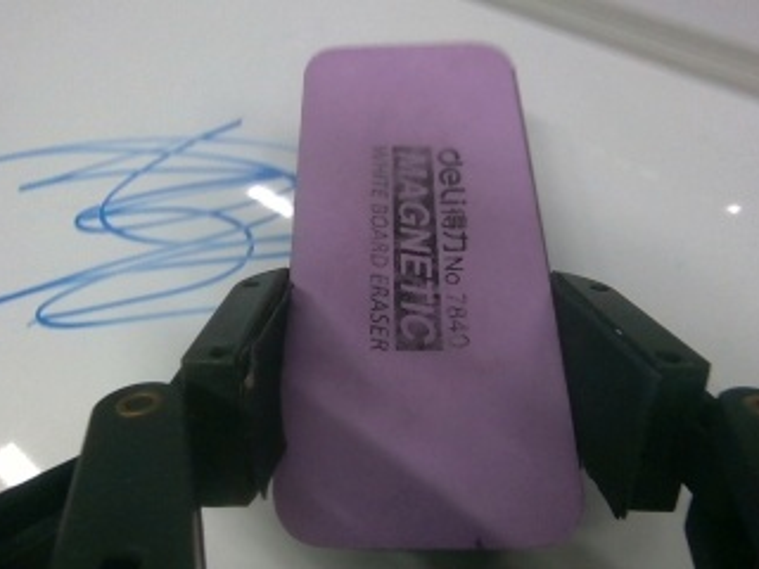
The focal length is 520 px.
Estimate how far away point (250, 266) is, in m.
0.136
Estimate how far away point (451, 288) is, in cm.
9.0
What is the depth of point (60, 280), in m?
0.139
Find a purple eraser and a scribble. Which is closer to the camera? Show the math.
Purple eraser: pixel (428, 465), depth ~ 8.1 cm
Scribble: pixel (198, 231), depth ~ 14.2 cm
Depths: 8.1 < 14.2
Closer to the camera: purple eraser
